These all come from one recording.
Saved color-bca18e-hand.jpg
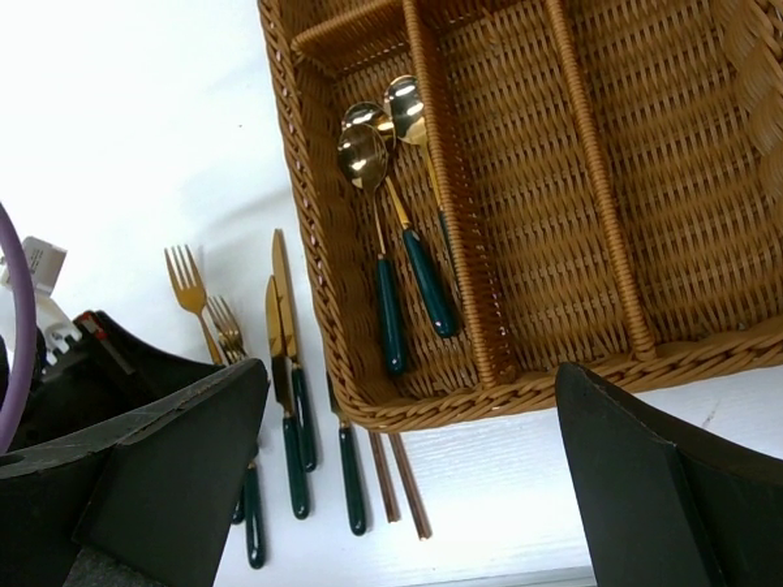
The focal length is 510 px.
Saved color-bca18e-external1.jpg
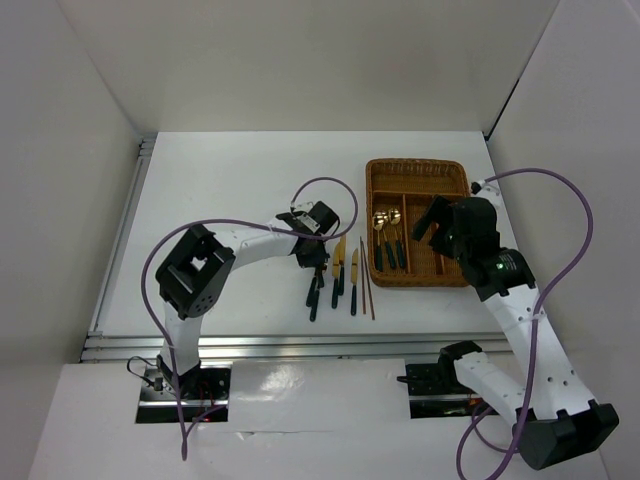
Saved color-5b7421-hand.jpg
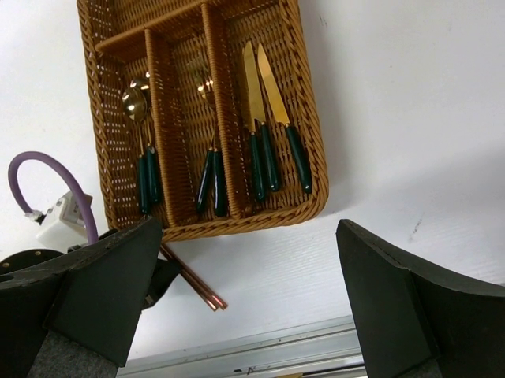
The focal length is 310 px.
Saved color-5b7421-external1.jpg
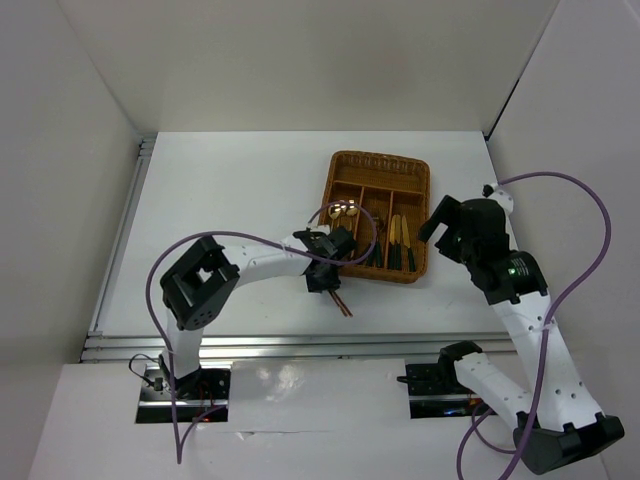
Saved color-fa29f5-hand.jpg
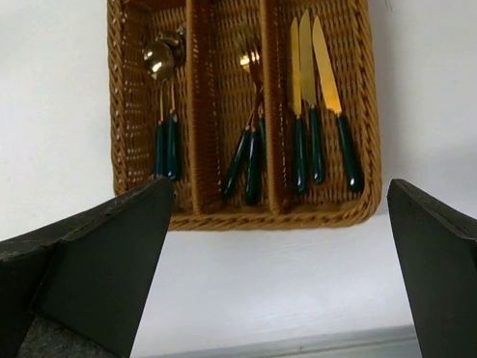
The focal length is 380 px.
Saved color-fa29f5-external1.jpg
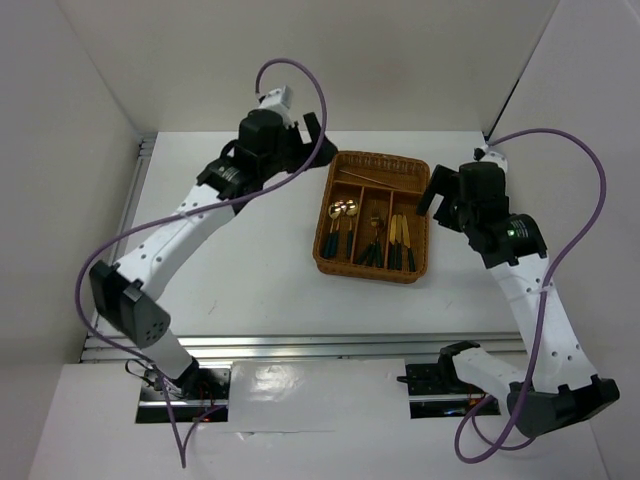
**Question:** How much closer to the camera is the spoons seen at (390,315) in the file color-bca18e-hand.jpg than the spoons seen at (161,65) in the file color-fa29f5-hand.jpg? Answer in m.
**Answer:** 0.091

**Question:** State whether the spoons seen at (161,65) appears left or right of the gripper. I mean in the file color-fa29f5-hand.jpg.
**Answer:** left

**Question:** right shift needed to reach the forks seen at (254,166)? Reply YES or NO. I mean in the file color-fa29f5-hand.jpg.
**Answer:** NO

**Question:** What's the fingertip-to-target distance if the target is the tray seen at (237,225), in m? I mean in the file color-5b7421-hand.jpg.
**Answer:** 0.191

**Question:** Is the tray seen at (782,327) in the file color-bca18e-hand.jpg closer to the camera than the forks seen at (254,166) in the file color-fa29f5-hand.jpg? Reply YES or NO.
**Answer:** YES

